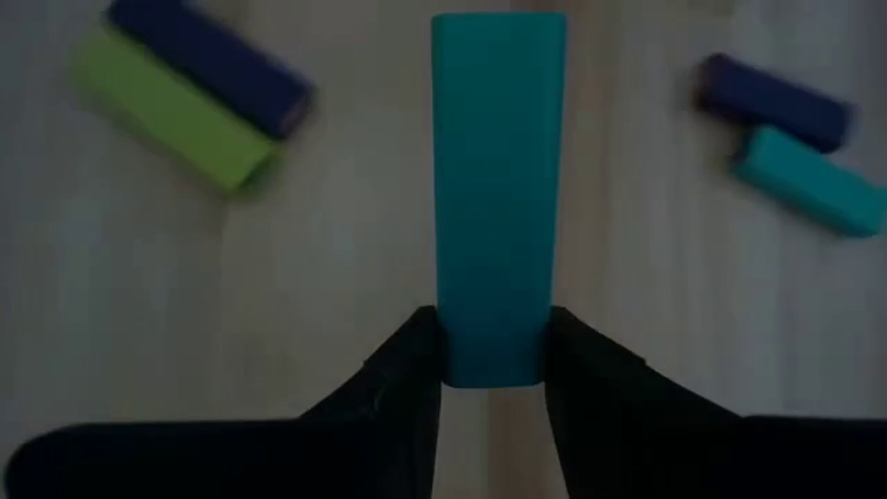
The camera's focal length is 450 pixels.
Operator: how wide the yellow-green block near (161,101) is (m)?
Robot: Best guess: 0.024 metres.
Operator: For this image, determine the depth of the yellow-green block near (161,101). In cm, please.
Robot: 16.5 centimetres, roughly.
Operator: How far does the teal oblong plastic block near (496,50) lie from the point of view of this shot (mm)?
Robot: 81 millimetres.
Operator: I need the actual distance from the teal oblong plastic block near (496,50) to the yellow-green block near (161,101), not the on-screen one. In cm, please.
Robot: Around 14.3 centimetres, point to point.
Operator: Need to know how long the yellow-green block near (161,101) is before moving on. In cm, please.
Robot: I'd put the yellow-green block near (161,101) at 7.5 centimetres.
